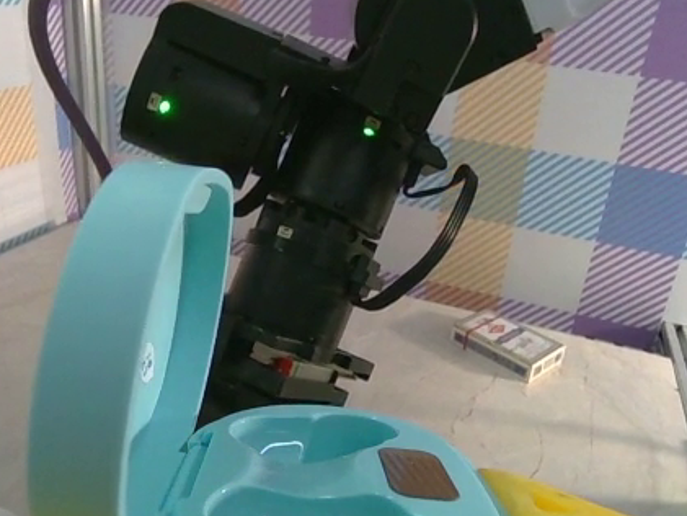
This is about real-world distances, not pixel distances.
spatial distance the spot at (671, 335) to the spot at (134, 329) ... 28.9 in.
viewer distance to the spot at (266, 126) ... 10.6 in.
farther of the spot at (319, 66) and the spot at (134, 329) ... The spot at (319, 66).
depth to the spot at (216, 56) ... 10.4 in.
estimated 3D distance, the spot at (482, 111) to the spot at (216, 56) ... 19.1 in.
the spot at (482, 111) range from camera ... 27.5 in.
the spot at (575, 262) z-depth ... 28.3 in.
